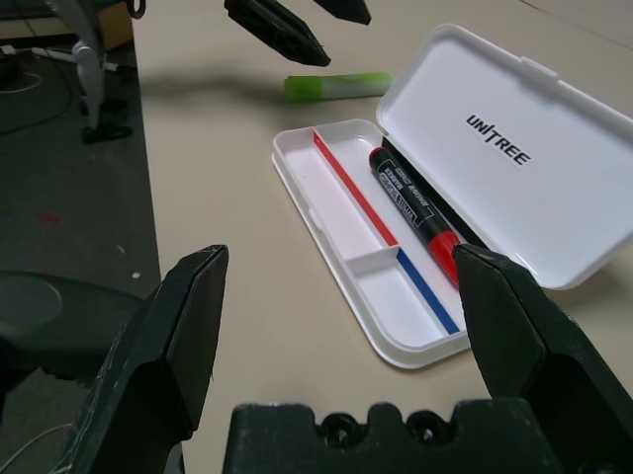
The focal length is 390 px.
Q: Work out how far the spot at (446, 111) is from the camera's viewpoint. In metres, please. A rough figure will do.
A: 0.27 m
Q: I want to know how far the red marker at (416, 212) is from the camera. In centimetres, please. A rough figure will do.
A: 24 cm
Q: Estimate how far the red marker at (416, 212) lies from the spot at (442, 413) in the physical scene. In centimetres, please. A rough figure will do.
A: 12 cm
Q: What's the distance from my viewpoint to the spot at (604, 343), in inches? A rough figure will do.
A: 8 in
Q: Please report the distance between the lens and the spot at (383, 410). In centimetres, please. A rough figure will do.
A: 6 cm
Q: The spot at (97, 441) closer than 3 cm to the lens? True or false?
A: False
